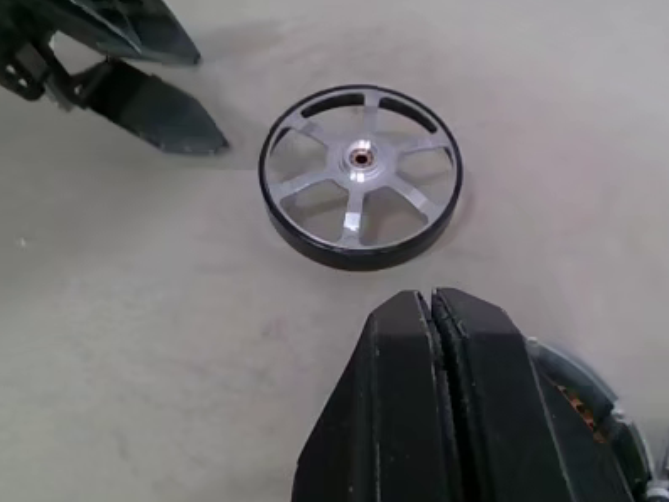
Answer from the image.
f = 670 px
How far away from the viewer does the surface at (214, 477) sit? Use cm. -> 19.3
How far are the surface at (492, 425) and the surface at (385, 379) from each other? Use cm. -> 1.2
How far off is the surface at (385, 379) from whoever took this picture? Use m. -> 0.069
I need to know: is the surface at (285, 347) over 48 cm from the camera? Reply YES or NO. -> NO.
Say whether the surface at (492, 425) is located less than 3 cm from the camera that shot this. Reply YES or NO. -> NO.
